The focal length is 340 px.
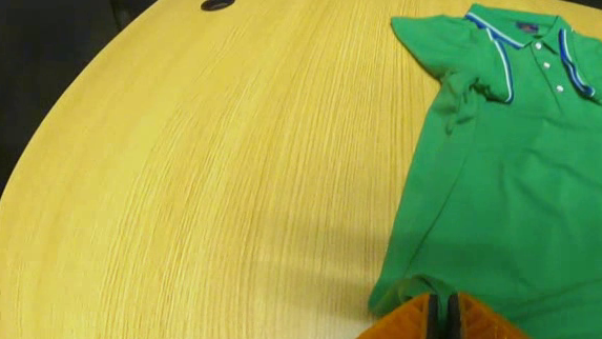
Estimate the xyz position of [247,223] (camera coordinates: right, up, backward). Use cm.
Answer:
(-4.0, -4.2, -23.6)

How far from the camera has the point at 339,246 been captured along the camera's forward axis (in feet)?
0.676

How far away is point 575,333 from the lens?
0.376 feet

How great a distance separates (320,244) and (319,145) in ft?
0.288

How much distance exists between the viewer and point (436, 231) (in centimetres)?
17.6

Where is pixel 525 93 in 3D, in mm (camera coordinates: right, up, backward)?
(185, 77, -231)

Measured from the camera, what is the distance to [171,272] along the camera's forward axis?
0.751 ft

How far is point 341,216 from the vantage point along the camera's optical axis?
8.58 inches

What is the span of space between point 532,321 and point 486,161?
12.1 centimetres

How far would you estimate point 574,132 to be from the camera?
19.2cm

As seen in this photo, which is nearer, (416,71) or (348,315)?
(348,315)

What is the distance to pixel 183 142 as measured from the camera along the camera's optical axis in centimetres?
29.7

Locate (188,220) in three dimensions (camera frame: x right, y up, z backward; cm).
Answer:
(-9.1, -4.2, -25.2)

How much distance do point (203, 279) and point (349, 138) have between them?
0.523 ft

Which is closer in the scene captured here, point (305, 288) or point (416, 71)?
point (305, 288)

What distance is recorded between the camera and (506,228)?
0.164m

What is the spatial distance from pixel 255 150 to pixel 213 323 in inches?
5.86

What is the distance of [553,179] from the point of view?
17.2 centimetres

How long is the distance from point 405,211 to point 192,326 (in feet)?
0.551

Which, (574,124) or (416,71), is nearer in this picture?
(574,124)

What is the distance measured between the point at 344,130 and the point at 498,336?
0.204m
